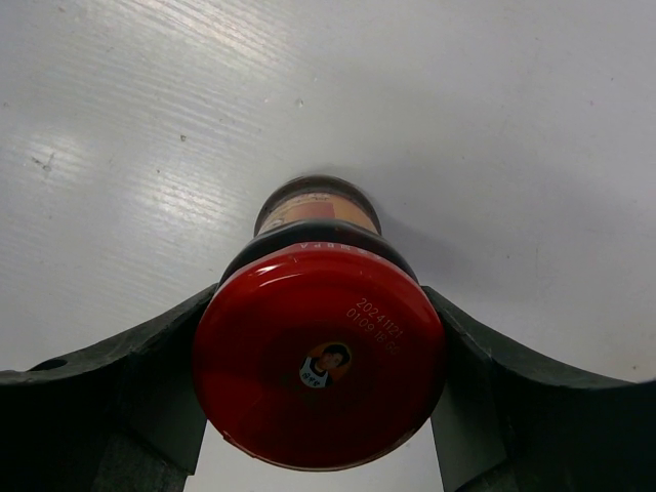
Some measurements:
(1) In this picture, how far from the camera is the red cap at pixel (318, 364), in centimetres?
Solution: roughly 10.1cm
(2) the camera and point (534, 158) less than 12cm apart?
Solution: no
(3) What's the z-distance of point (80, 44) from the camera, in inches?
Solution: roughly 7.5in
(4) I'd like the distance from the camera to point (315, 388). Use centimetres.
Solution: roughly 10.2cm
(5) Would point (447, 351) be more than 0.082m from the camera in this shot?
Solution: yes
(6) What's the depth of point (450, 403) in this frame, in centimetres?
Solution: roughly 10.4cm
